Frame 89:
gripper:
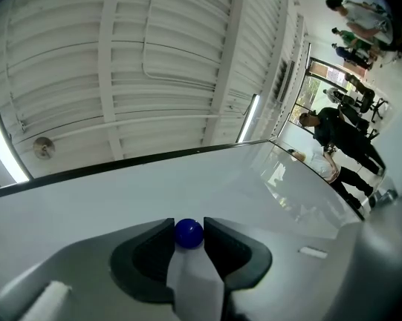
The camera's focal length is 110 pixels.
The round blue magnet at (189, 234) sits 9 cm from the camera.
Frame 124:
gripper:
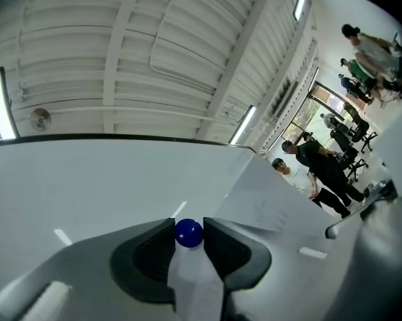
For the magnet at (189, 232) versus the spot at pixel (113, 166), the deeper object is the spot at pixel (113, 166).
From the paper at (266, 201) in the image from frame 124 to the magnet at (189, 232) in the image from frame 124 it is 27 cm.
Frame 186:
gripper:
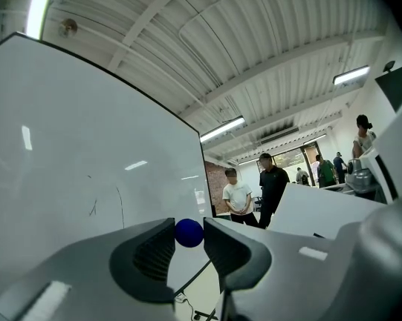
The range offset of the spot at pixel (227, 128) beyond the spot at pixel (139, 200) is 207 cm.
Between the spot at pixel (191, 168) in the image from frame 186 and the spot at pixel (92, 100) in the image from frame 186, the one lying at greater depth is the spot at pixel (191, 168) in the image from frame 186.
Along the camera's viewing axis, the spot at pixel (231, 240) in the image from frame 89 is 6 cm out.
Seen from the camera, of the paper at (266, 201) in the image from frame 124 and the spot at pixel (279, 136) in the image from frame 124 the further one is the spot at pixel (279, 136) in the image from frame 124.
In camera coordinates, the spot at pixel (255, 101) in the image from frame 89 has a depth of 177 cm.
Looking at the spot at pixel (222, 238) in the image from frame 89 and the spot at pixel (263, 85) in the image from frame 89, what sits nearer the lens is the spot at pixel (222, 238) in the image from frame 89.
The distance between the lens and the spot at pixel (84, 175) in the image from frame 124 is 11 cm.
